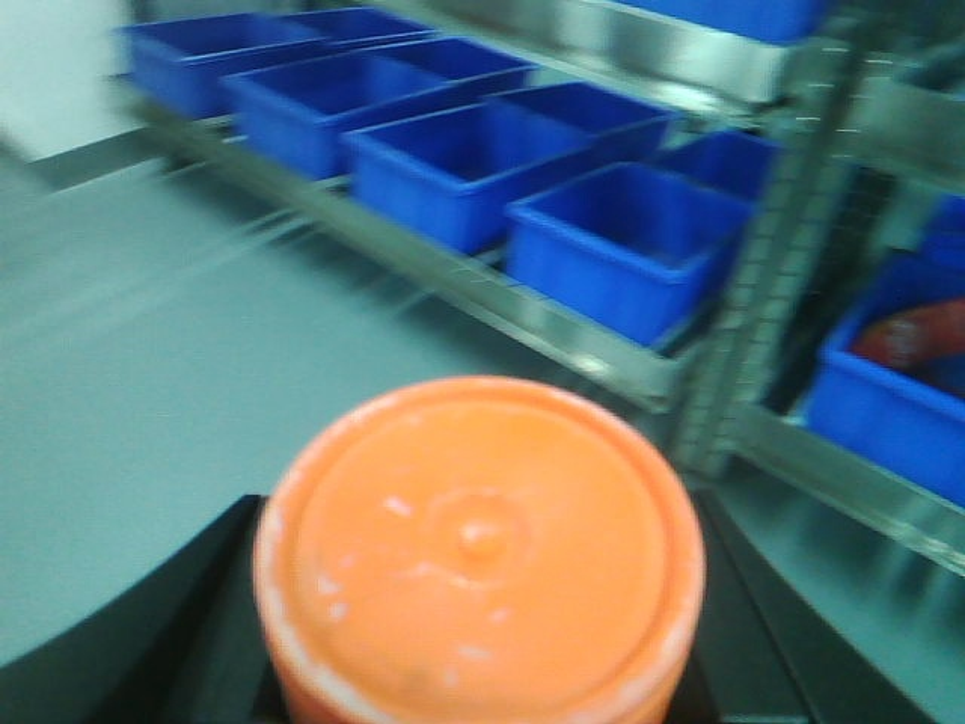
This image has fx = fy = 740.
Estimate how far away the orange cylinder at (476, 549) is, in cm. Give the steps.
Physical size: about 5.4 cm
Opposite edges: (254, 549), (703, 549)
Size in the image = 703 - 254 = 449 px
Depth = focal length * physical size / size in the image = 740 * 5.4 / 449 = 8.9 cm
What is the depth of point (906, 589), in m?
1.374
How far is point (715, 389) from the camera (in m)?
1.292
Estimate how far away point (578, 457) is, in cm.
10.2
